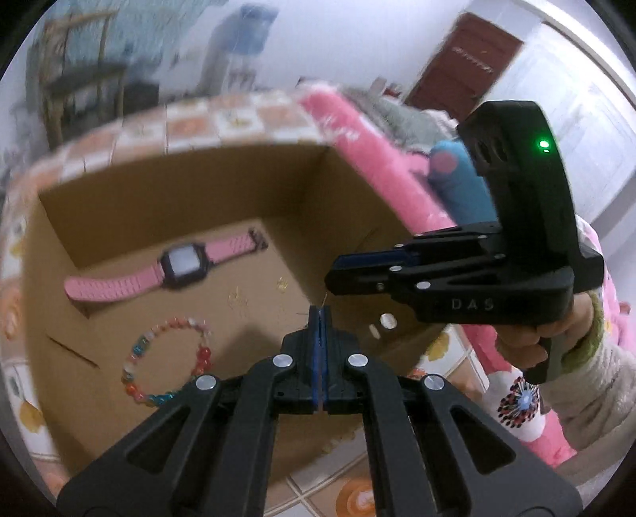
What's the 3D distance the open cardboard box at pixel <198, 186> to the tile-and-leaf patterned cover at pixel <190, 123> (m)? Roughly is fine.
Answer: 0.28
Estimate how far from the lens the tile-and-leaf patterned cover at pixel <190, 123> is. Measure in m. Roughly is fine.
Answer: 0.36
How far away does the pink watch at pixel <179, 264> sit from the point where this was shot (m)? Roughly is fine.
Answer: 0.21
Looking at this photo, what's the depth of the surface at <273, 144> (m)? Roughly is fine.
Answer: 0.21
Of the pink floral blanket at pixel <357, 151> and the surface at <183, 257>, which sits deeper in the scene?
Answer: pink floral blanket at pixel <357, 151>
